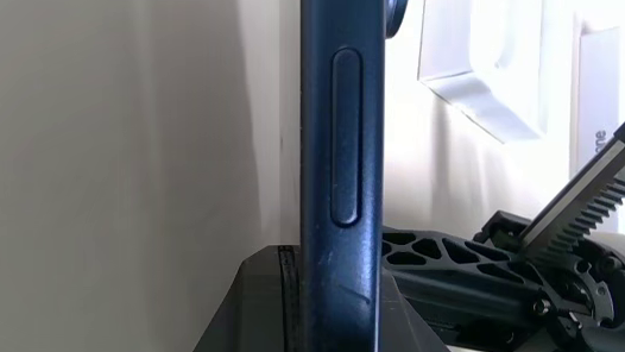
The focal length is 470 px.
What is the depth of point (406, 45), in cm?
18.1
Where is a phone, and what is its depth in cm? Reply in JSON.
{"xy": [343, 169], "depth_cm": 5.9}
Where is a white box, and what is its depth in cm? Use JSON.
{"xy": [601, 98], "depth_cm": 35.2}
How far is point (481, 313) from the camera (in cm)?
12.7
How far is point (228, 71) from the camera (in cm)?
11.9
